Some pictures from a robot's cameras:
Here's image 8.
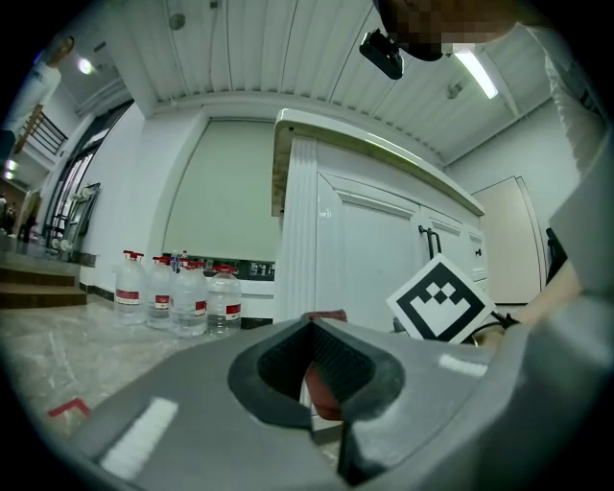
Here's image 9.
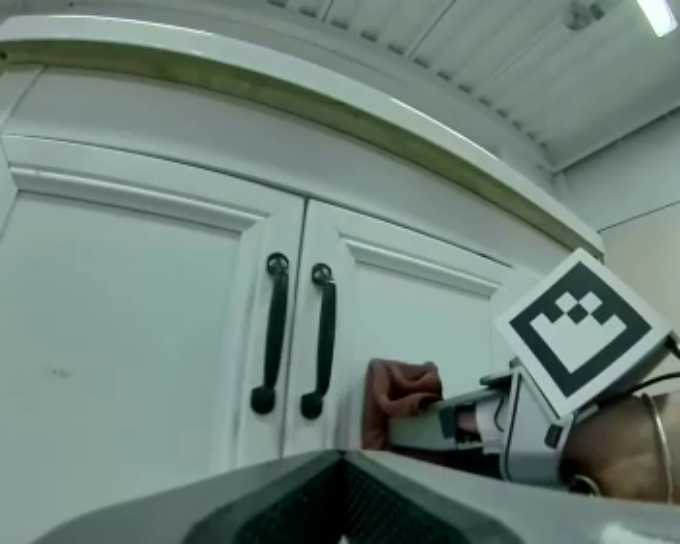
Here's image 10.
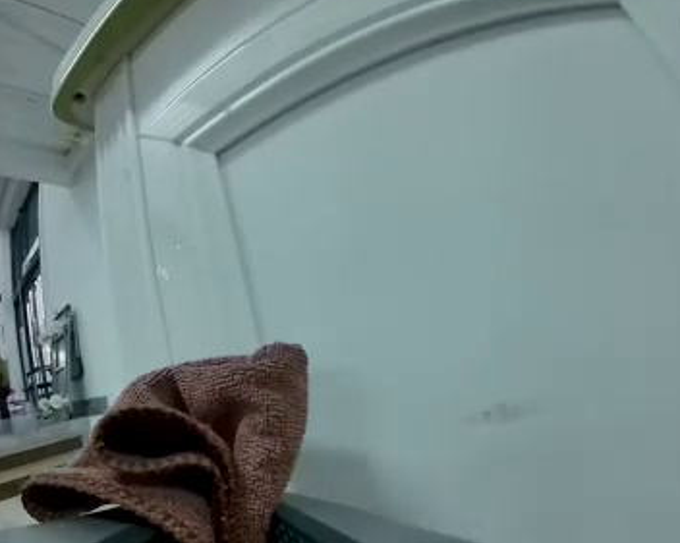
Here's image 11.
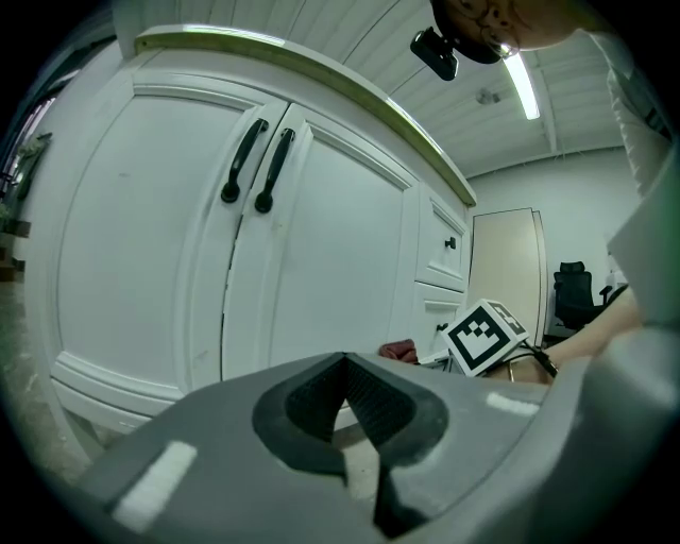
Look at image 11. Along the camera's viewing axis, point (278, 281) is 16.8cm out.
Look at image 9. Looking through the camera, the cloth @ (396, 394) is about 20.2cm away.
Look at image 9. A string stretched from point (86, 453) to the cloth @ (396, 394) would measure 22.5cm.
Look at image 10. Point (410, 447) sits 9.2cm from the camera.
